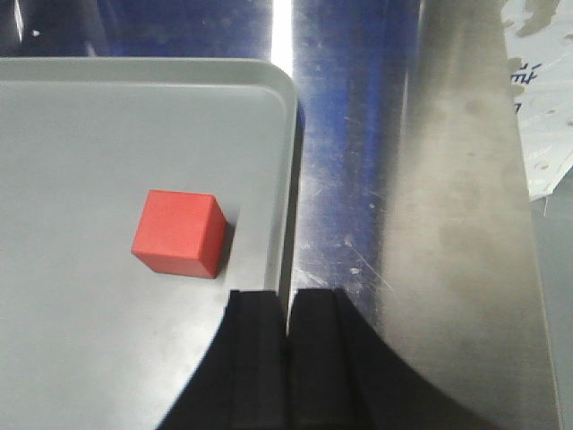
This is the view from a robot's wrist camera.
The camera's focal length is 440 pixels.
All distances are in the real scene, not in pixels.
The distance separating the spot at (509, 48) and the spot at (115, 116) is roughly 59 centimeters.
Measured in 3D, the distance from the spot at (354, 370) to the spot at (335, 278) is 16 centimeters.
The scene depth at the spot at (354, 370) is 8 centimeters.
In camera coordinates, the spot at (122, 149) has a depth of 29 centimeters.
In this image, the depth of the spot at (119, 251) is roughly 26 centimeters.
